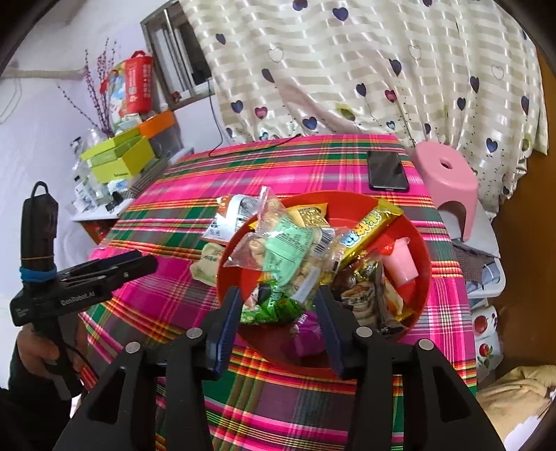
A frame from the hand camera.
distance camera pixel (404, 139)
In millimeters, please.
589 mm
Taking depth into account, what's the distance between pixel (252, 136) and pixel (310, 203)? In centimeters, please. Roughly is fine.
51 cm
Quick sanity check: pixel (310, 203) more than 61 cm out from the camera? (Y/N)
N
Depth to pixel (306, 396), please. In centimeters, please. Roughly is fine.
15 cm
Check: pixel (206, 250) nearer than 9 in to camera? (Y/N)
N
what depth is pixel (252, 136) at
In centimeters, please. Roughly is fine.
68 cm
